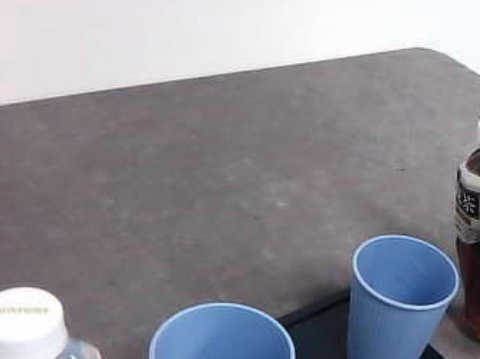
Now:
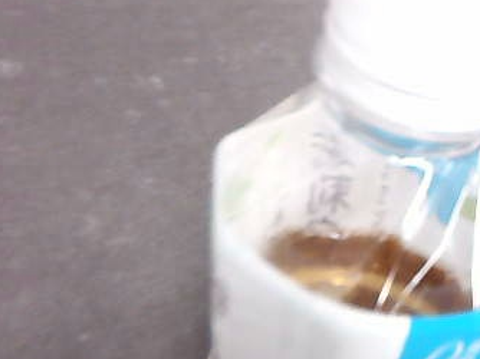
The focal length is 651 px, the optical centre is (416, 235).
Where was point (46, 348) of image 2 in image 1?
out of view
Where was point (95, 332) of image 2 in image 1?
out of view
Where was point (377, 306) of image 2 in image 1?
out of view
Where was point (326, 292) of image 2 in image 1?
out of view
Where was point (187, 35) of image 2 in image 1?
out of view
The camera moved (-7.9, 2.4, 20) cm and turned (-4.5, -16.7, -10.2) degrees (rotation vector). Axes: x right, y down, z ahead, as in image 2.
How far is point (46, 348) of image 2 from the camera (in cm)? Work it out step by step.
Same point in image 1: out of view, so can't triangulate
Depth by eye ≈ 26.9 cm
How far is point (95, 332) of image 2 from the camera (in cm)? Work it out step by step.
Same point in image 1: out of view, so can't triangulate
Depth by eye ≈ 27.9 cm
